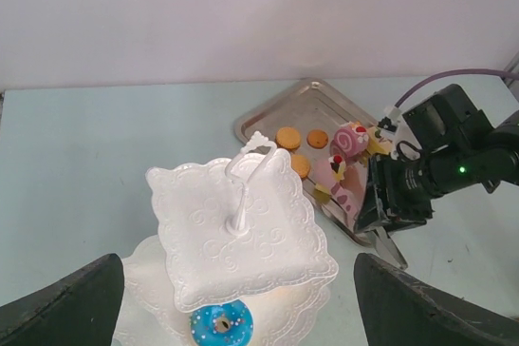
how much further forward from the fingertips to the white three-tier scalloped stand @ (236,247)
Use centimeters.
13.1 centimeters
